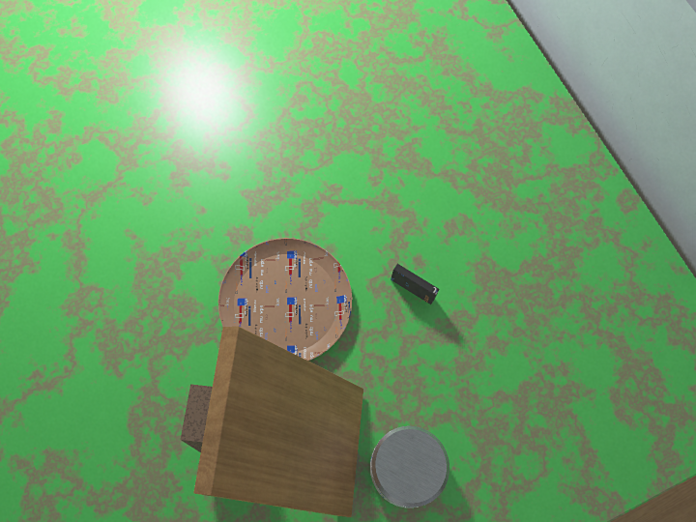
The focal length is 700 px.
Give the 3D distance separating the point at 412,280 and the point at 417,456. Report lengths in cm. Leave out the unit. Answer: 20.2
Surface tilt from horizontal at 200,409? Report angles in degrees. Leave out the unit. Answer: 0
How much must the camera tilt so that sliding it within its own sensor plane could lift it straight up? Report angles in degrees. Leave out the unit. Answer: 69
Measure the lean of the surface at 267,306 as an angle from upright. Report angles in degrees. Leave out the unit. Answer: 90
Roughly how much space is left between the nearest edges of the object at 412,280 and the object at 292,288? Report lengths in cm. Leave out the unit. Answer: 5.2
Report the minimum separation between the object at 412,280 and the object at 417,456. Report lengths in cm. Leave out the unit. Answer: 15.3
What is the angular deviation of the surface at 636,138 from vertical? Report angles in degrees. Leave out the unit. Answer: 0
